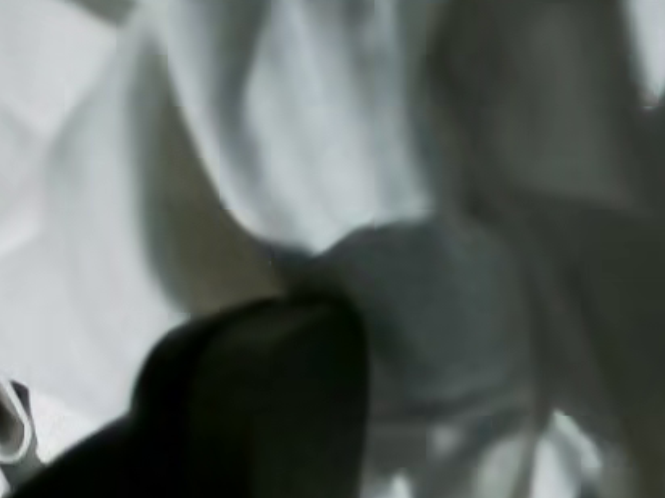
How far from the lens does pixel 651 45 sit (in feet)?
0.343

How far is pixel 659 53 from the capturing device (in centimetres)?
10.4

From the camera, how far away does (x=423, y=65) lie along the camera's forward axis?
0.386ft

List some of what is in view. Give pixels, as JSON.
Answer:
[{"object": "T-shirt", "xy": [79, 200]}]

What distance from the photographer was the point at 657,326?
0.101m
